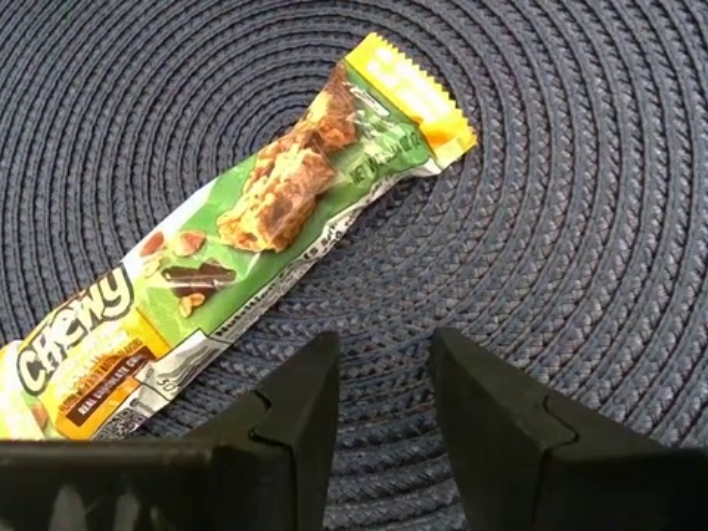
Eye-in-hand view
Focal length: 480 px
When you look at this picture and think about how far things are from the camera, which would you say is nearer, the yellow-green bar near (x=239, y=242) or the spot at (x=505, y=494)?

The spot at (x=505, y=494).

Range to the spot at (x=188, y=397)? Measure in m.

0.120m.

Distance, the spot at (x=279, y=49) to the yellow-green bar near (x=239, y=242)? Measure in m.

0.064m.

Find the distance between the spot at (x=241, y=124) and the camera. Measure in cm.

13.5cm.

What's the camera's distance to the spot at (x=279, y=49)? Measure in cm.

13.9cm.

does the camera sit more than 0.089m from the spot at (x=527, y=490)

Nope.

